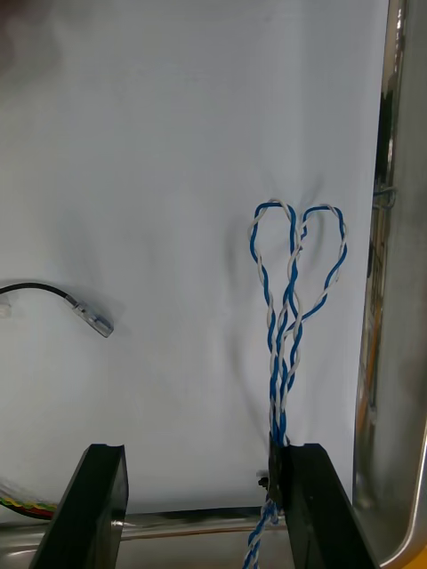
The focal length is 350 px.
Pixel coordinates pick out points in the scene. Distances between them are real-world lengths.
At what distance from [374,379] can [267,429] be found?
0.05 m

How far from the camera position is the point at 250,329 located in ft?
0.47

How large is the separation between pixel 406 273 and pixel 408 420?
58mm

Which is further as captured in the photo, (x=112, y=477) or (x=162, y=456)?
(x=162, y=456)

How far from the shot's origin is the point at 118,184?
121 millimetres

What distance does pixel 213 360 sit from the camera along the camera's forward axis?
5.84 inches

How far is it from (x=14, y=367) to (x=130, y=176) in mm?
96

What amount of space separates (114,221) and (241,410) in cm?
9.9

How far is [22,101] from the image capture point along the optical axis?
4.38 inches

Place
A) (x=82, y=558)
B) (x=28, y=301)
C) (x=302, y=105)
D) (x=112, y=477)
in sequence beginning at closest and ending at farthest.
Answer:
(x=82, y=558) < (x=112, y=477) < (x=302, y=105) < (x=28, y=301)

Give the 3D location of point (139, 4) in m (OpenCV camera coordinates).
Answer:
(-0.020, -0.082, 0.102)

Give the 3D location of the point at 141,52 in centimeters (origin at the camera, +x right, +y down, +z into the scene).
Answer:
(-2.0, -7.1, 10.6)

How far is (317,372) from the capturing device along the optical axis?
15.2 centimetres

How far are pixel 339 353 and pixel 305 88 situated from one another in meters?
0.10

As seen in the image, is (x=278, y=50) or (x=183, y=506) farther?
(x=183, y=506)

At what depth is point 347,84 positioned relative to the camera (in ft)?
0.36

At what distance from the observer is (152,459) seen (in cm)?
16.9

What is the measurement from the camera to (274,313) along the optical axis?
0.14m

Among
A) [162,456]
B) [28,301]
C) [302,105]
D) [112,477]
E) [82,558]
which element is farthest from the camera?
[162,456]

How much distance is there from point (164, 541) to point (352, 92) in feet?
0.69

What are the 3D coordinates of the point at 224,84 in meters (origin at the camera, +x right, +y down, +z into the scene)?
(0.006, -0.063, 0.110)

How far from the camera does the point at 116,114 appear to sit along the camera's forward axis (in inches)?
4.44
